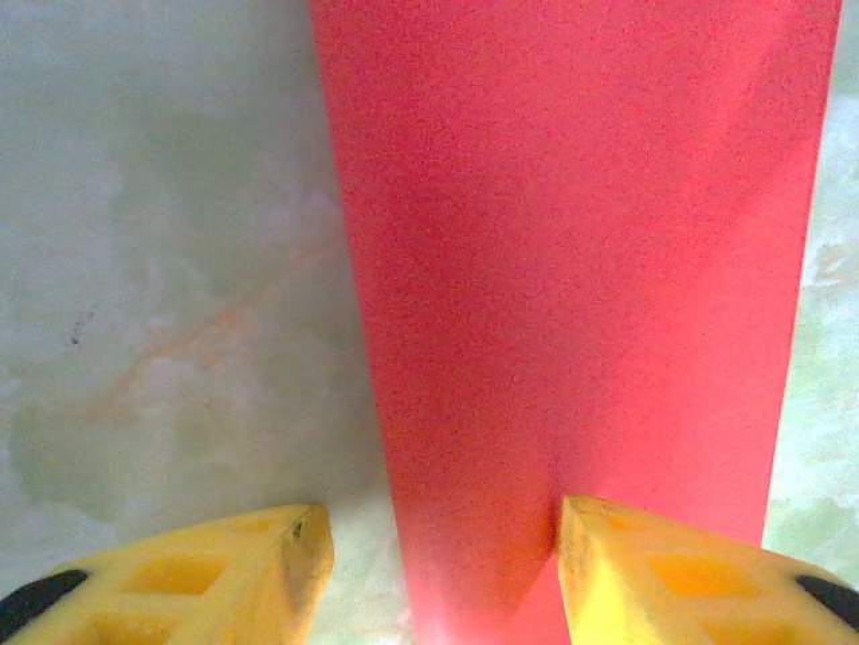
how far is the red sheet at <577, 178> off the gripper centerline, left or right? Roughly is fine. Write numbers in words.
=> Twenty-two millimetres to the right.
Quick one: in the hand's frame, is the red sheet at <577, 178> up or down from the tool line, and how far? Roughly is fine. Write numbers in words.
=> Fifty-two millimetres up.
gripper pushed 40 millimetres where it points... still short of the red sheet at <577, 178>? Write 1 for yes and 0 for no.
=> 0
